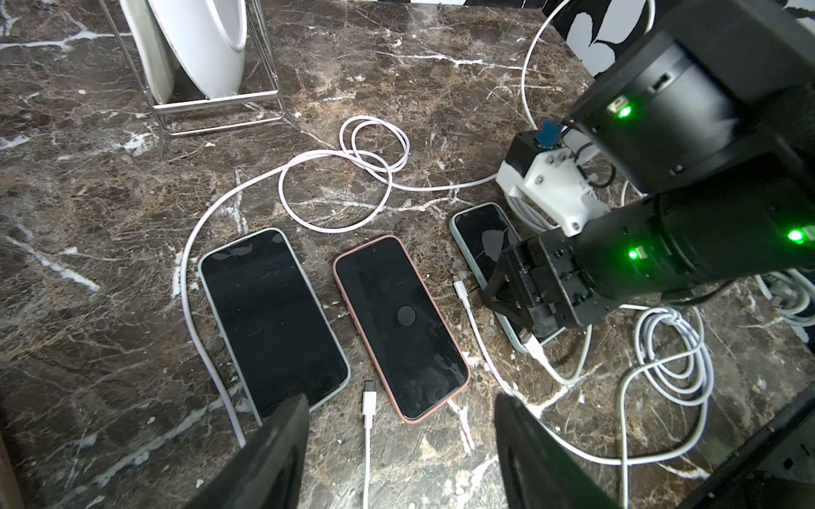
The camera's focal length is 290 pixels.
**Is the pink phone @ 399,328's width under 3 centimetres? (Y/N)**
N

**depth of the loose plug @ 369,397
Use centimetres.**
23.7 centimetres

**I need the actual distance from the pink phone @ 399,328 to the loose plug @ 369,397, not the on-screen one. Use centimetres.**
5.8 centimetres

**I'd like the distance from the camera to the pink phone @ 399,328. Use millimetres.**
260 millimetres

